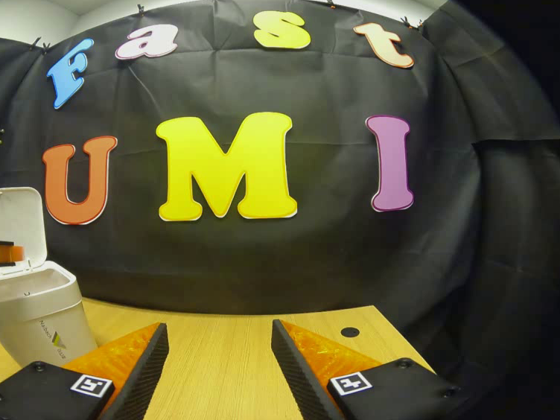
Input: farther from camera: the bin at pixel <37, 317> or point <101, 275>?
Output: Point <101, 275>.
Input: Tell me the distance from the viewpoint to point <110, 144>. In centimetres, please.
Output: Around 52.3 cm.
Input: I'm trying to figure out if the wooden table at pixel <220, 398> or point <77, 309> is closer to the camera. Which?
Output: Point <77, 309>.
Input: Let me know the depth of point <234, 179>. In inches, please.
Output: Around 22.5 in.
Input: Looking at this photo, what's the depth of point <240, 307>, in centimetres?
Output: Around 65.8 cm.
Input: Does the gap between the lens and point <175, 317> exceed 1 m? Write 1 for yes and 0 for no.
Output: 0
